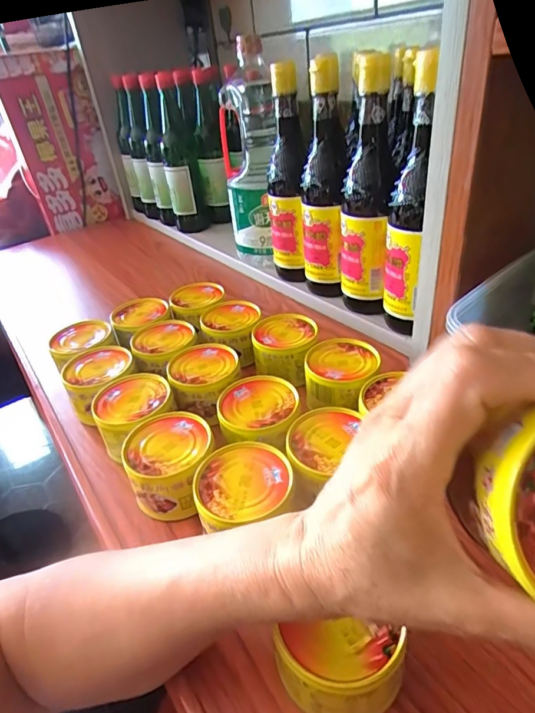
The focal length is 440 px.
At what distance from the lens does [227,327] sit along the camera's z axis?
49.6cm

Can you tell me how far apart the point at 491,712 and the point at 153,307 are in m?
0.483

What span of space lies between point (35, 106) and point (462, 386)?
1.864m

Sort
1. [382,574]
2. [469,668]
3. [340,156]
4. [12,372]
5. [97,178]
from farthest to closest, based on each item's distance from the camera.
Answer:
[97,178] > [12,372] > [340,156] > [469,668] > [382,574]

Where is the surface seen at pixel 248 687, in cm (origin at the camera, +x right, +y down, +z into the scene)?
(-1.1, 18.6, 24.6)

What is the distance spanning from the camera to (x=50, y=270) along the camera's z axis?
1097 mm

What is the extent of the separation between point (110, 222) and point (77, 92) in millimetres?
690

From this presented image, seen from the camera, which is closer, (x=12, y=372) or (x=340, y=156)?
(x=340, y=156)

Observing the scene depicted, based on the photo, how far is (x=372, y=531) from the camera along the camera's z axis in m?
0.154

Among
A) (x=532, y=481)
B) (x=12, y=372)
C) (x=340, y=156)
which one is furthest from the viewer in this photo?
(x=12, y=372)

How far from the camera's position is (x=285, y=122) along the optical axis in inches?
22.07

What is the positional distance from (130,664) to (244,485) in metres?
0.119

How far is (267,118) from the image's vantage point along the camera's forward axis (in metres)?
0.632

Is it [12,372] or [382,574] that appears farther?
[12,372]

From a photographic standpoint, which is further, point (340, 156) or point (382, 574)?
point (340, 156)

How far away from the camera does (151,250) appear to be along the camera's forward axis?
92.7 centimetres

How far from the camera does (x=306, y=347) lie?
43.8cm

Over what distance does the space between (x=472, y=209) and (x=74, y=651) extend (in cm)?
41.4

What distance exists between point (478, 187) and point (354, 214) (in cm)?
15.3

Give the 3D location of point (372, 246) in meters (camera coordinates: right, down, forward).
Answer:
(0.116, -0.122, 0.488)

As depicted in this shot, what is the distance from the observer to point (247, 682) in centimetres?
24.8

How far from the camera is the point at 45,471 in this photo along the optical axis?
1616 millimetres

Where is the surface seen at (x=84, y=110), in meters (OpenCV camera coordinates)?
(-0.647, -0.870, 1.549)
